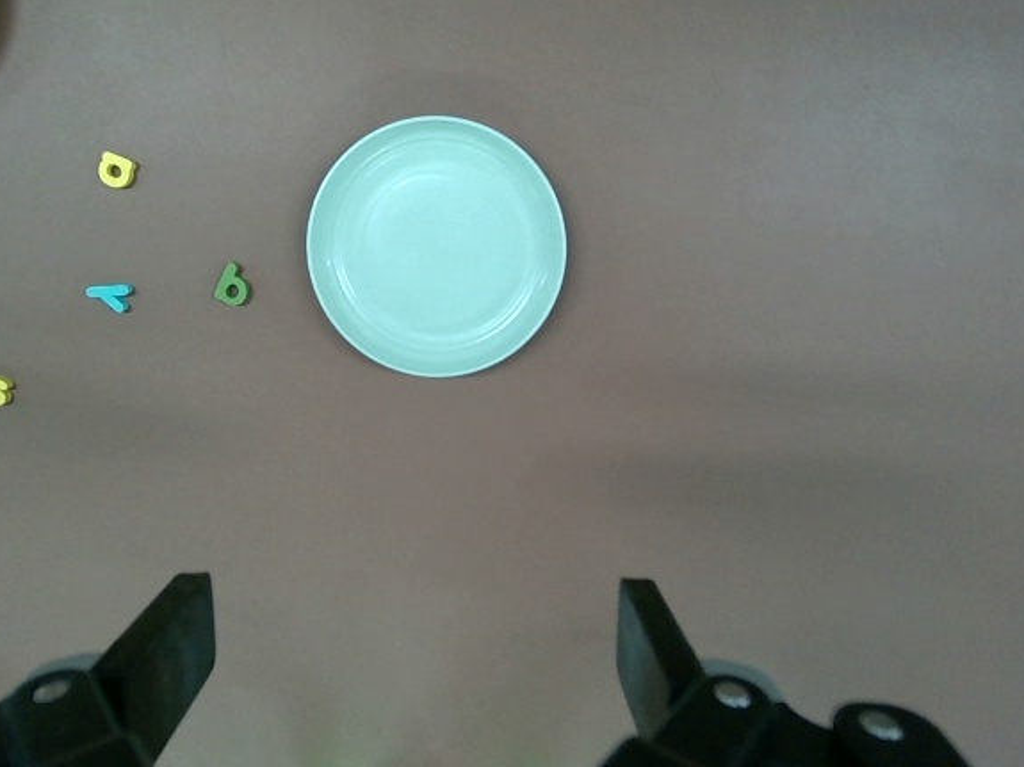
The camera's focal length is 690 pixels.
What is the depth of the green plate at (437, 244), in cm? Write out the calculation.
Actual size ≈ 20.0 cm
Edges: (437, 116), (437, 376)
Size in the image = 376 - 116 = 260 px
Depth = focal length × actual size / size in the image = 690 × 20.0 / 260 = 53.1 cm
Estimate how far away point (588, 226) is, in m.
0.54
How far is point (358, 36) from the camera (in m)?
0.52
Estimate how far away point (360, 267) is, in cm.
54.9
